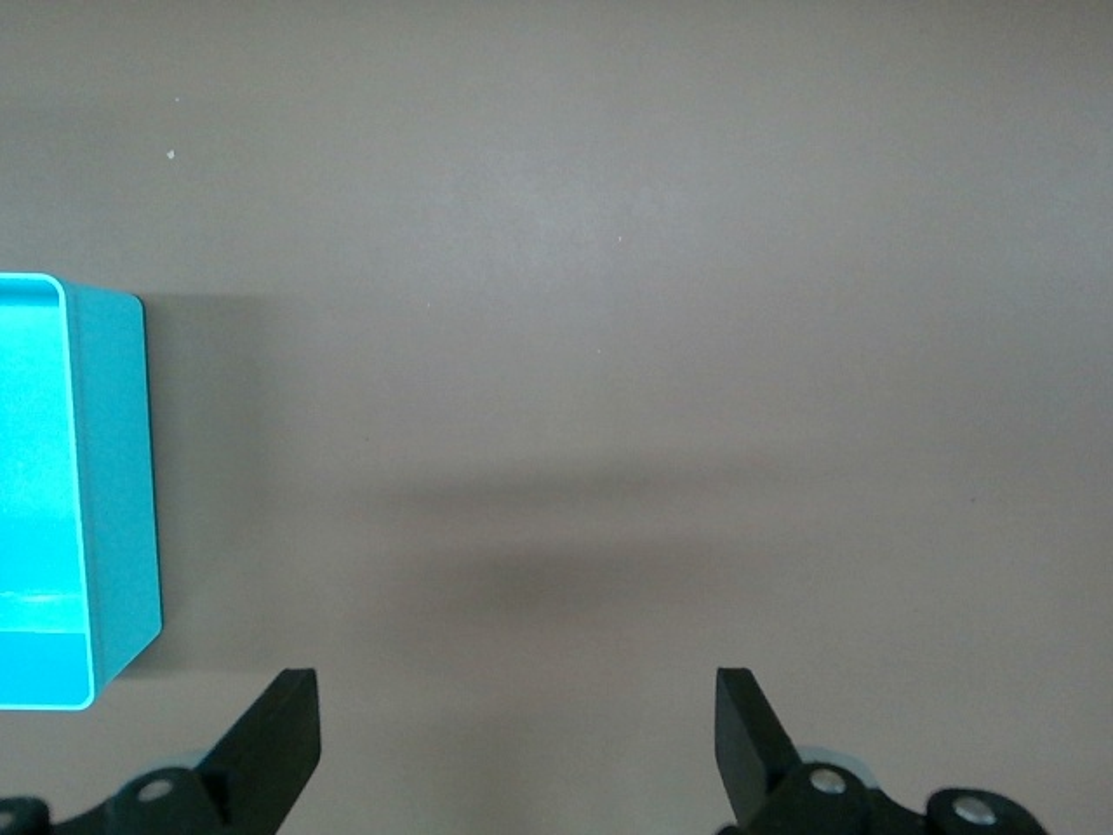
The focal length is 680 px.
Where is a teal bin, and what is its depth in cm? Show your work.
Pixel: (106, 569)
Endpoints: (80, 286), (80, 708)
Size in pixels = 708 − 286 = 422 px
True size ≈ 31.0 cm
Depth = focal length × true size ÷ size in pixels = 680 × 31.0 ÷ 422 = 50.0 cm
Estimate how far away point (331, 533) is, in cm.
58.6
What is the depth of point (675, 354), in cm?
56.1
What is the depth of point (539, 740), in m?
0.615
